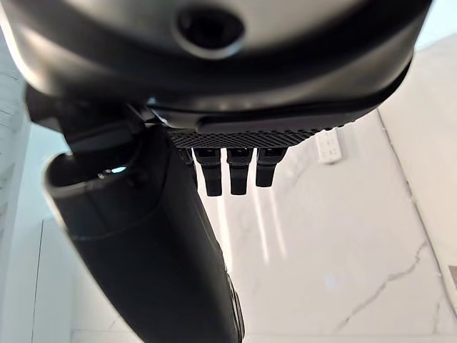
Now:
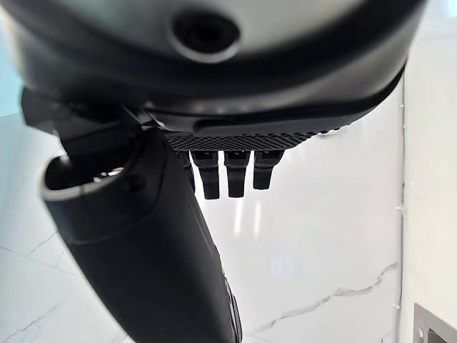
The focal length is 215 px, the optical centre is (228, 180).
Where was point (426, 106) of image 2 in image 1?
[419, 126]
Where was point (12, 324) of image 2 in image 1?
out of view
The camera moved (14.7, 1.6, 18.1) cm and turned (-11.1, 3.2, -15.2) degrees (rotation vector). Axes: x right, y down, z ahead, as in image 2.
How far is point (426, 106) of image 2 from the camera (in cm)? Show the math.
In image 1: (419, 126)
Lens distortion: small
Corrected for the turn = (419, 126) rotated by (11.1, -3.2, 15.2) degrees = (419, 135)
Disparity in y = 135 - 106 = 29 px
Pixels from centre = 135 - 180 = -45 px
Depth = (focal length * move down - pixels from centre * move ahead) / disparity = (215 * 1.6 - (-45) * 18.1) / 29 = (344 - (-814.5)) / 29 = 1158.5 / 29 = 39.9 cm
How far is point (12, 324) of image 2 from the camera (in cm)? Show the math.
In image 1: out of view, so can't triangulate
Depth ≈ 55.3 cm
